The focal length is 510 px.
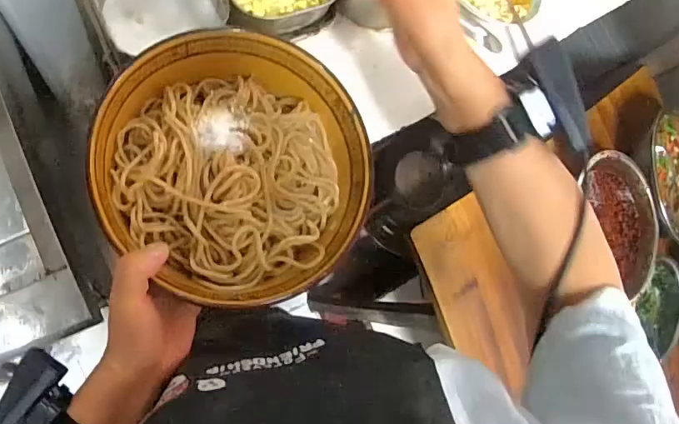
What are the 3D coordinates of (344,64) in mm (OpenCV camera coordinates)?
(9, -139, 484)

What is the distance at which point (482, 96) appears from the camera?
31.6 centimetres

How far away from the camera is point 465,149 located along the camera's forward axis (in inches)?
13.57

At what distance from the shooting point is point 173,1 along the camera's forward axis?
416 mm

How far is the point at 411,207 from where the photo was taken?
1145 mm

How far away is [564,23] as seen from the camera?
0.576 m

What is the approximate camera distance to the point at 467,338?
62.5 cm

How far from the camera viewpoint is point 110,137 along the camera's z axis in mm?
332

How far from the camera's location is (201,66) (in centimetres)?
36.6

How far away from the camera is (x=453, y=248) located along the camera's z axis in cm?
62.7
